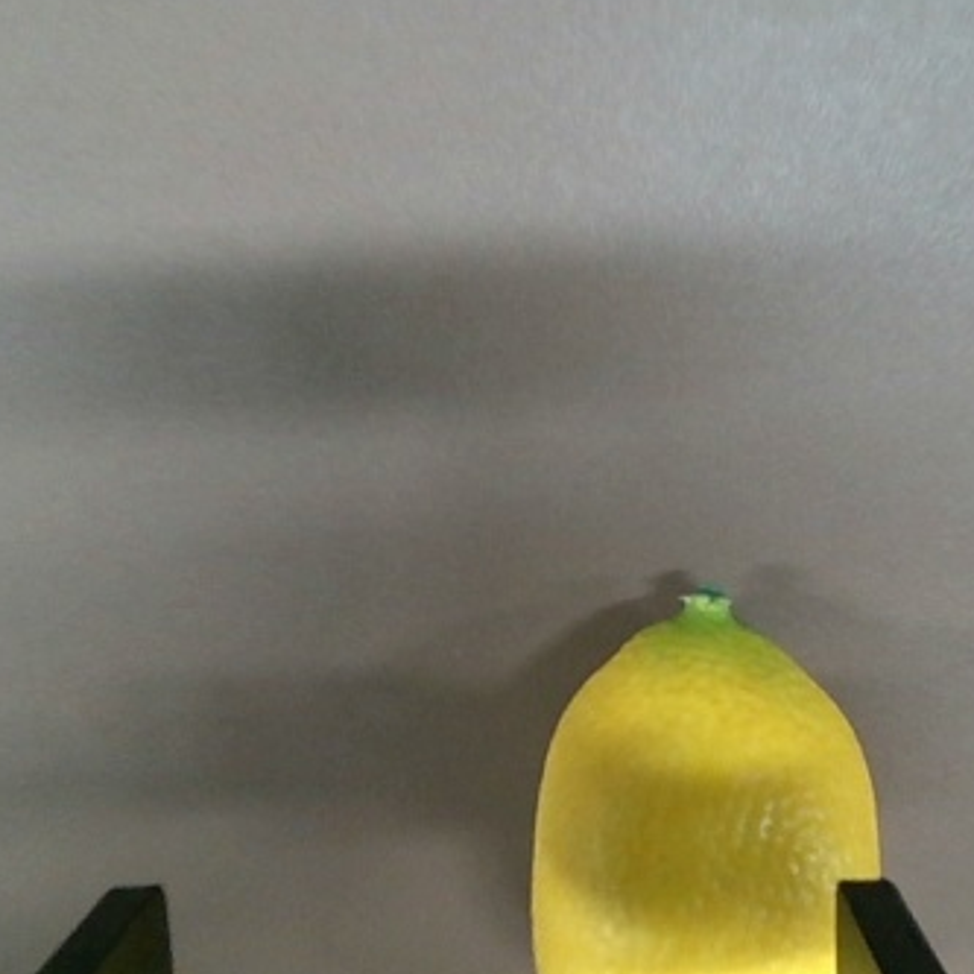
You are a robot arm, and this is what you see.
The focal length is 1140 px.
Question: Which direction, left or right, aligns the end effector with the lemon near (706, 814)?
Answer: right

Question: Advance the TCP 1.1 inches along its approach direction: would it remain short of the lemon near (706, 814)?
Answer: no

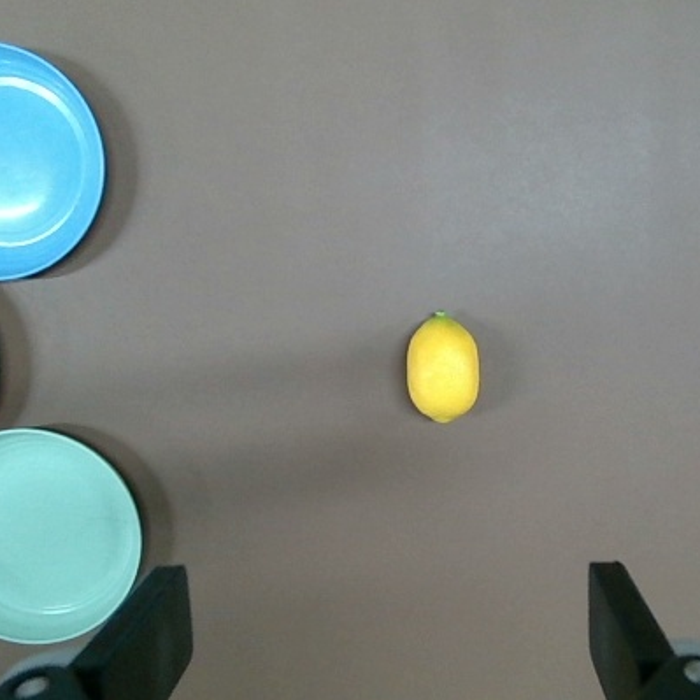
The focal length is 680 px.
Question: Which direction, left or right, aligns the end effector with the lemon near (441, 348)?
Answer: right

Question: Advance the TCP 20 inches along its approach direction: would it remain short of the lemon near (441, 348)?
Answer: no

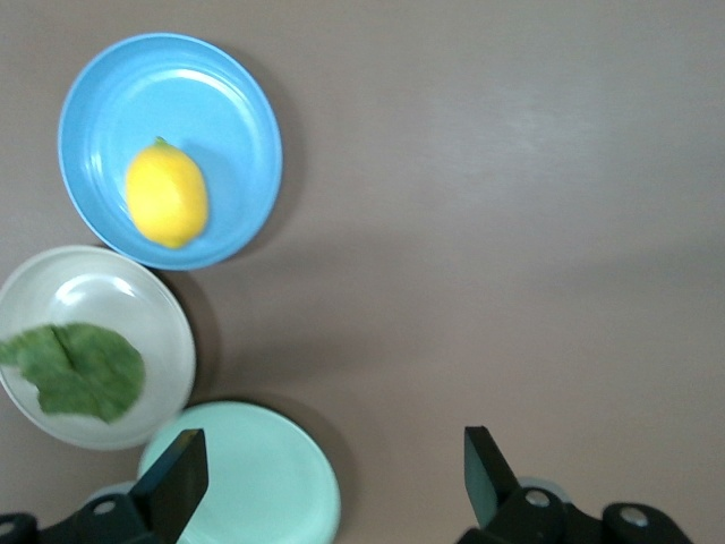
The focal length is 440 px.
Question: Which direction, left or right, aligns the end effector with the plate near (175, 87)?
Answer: left

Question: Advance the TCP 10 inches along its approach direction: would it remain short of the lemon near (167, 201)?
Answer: no

